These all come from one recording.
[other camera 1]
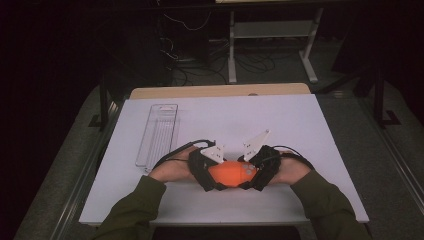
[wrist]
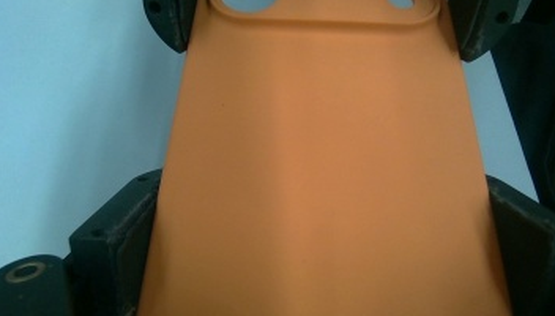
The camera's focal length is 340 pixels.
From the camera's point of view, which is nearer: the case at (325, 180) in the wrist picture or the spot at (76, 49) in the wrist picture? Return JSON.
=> {"estimate": "case at (325, 180) in the wrist picture"}
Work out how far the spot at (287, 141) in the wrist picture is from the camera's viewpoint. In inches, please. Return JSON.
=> {"estimate_in": 3}
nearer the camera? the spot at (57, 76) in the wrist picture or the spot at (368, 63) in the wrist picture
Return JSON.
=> {"estimate": "spot at (368, 63) in the wrist picture"}
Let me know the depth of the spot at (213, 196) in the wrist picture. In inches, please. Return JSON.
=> {"estimate_in": 3}
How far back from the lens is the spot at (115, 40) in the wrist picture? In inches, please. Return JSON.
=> {"estimate_in": 8}
